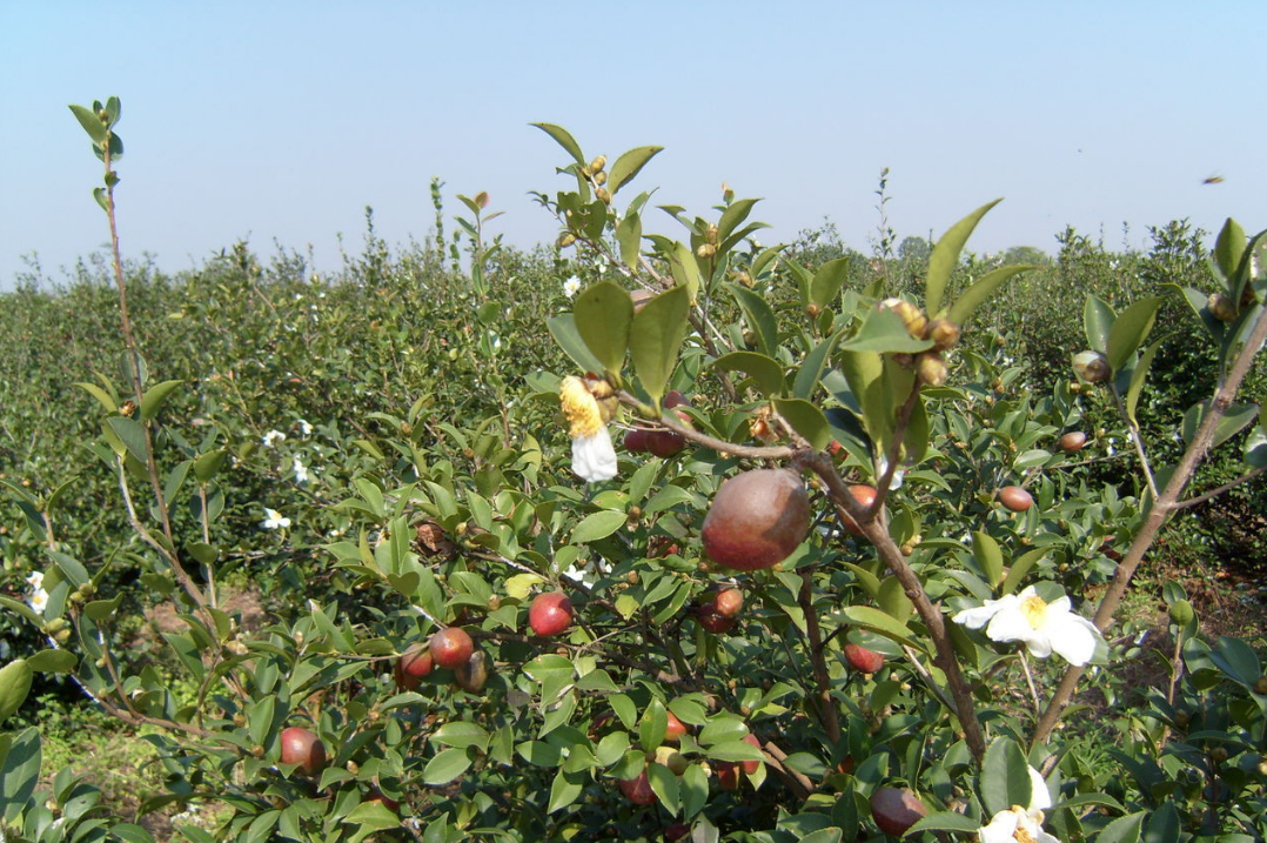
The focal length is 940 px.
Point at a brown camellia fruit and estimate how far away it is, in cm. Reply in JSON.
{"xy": [757, 519], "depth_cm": 37.3}
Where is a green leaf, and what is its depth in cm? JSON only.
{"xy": [659, 339], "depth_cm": 36.5}
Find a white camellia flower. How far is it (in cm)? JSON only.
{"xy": [1036, 626], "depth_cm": 43.7}
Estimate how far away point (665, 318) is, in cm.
35.9
